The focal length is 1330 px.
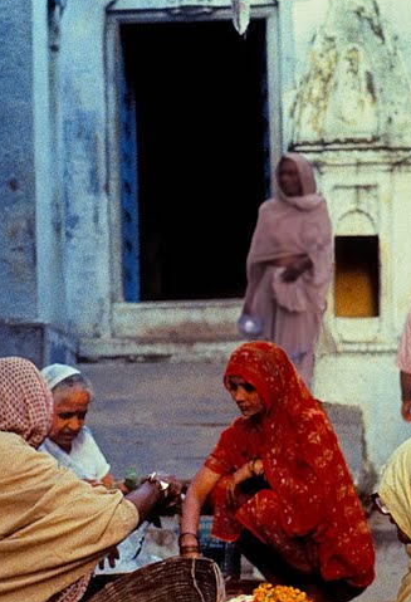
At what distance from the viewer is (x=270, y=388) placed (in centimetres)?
560

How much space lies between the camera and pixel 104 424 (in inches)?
365

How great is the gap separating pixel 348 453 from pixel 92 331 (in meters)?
3.32

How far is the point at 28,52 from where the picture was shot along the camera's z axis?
9385 millimetres

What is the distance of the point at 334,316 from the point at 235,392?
605 centimetres

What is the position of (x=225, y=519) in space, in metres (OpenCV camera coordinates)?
(0.09, 0.95, 5.78)

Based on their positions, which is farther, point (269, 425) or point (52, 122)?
point (52, 122)

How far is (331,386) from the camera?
11395 mm

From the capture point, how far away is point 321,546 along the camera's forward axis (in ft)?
18.2

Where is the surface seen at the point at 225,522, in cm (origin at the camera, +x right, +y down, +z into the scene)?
(9, 96, 578)

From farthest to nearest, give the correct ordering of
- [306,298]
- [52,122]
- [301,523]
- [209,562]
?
1. [52,122]
2. [306,298]
3. [301,523]
4. [209,562]

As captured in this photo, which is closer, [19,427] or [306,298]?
[19,427]

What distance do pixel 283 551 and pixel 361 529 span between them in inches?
13.6

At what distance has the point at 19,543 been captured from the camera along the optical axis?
427 cm

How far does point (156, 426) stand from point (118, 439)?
1.22ft

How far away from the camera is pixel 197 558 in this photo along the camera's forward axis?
4.43 m

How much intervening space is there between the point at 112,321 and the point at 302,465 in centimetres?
621

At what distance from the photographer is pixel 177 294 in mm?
18735

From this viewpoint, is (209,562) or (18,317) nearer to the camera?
(209,562)

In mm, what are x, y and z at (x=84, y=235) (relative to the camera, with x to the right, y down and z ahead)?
(-1059, -573, 11644)

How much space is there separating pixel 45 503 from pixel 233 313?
7.41 meters

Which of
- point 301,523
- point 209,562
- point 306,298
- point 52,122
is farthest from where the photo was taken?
point 52,122

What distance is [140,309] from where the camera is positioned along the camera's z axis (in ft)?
38.3
